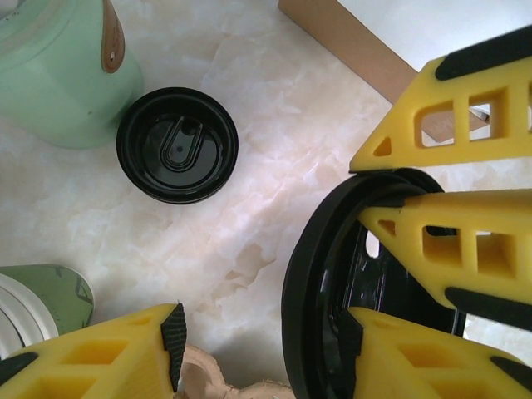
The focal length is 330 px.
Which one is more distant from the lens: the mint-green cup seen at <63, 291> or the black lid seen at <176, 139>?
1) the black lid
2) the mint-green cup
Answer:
1
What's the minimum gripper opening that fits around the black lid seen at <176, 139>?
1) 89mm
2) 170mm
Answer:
1
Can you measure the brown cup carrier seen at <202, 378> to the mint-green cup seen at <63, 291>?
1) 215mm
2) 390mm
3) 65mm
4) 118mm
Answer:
4
